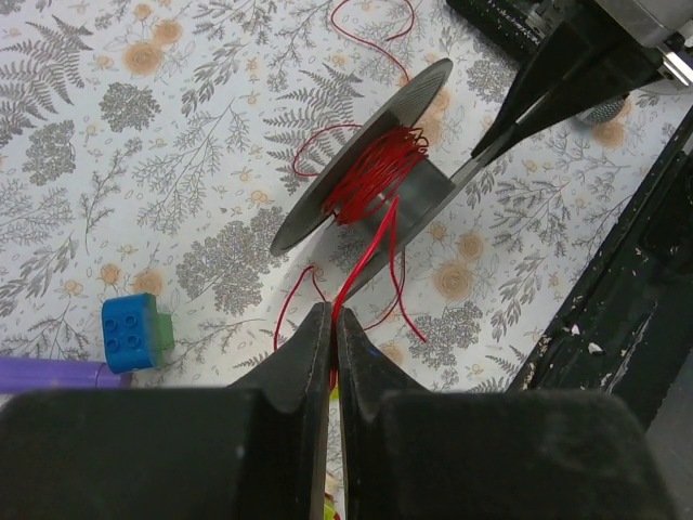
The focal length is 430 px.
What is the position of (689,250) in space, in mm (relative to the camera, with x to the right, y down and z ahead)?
(390, -15, 465)

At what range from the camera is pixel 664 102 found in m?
0.501

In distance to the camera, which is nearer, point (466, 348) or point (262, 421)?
point (262, 421)

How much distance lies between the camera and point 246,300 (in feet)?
1.390

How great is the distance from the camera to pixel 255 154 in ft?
1.477

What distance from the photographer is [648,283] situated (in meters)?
0.461

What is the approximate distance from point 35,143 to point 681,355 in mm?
717

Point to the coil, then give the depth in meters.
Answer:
(374,174), 0.301 meters

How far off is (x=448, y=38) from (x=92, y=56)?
0.400 meters

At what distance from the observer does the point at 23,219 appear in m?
0.420

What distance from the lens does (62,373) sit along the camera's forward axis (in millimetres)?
372

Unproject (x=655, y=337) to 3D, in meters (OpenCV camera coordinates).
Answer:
(0.341, 0.079, 0.450)

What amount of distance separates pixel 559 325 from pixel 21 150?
1.945 ft

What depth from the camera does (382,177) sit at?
0.990 ft

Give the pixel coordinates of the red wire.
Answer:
(367, 257)

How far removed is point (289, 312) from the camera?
42.5 centimetres

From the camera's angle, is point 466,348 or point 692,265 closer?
point 466,348

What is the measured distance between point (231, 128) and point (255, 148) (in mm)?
35
